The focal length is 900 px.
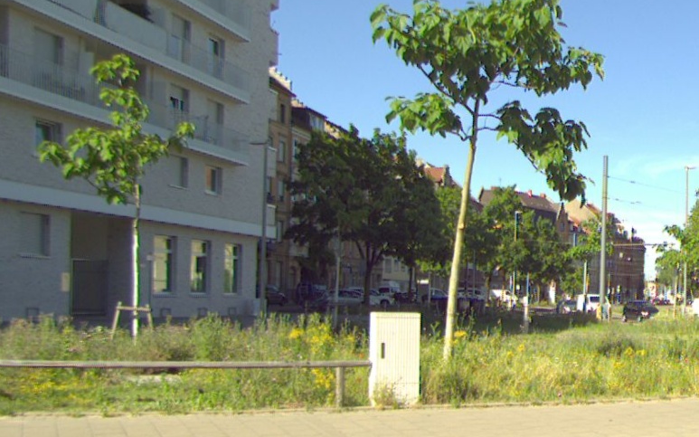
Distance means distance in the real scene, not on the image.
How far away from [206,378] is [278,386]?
57.2 inches

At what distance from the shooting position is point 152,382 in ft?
42.1

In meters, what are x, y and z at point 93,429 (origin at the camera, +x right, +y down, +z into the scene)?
(-2.44, 2.00, 9.29)

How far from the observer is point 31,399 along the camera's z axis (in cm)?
1095

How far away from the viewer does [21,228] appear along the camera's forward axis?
32.3 metres

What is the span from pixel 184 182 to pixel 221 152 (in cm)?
262

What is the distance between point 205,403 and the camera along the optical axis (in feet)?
35.7

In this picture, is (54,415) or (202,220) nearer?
(54,415)

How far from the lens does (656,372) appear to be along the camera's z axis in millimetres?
13488

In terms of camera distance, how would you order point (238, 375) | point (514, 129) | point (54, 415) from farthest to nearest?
point (514, 129), point (238, 375), point (54, 415)

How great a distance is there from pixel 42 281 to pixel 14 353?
2094cm

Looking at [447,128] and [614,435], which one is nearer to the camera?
[614,435]

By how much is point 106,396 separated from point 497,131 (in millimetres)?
6548

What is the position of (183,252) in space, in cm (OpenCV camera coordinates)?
(-684, 150, 4058)

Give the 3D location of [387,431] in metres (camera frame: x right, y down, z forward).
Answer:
(0.39, 2.10, 9.23)

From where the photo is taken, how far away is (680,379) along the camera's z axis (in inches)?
498

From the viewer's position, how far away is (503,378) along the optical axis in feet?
42.2

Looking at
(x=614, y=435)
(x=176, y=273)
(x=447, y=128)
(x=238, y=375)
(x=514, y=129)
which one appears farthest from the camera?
(x=176, y=273)

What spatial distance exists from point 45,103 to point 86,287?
8.24 m

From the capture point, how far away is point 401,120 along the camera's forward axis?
15.2 metres

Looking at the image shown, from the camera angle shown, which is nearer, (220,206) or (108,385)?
(108,385)

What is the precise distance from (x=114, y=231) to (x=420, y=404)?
28.5 m

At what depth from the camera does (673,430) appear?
9255mm
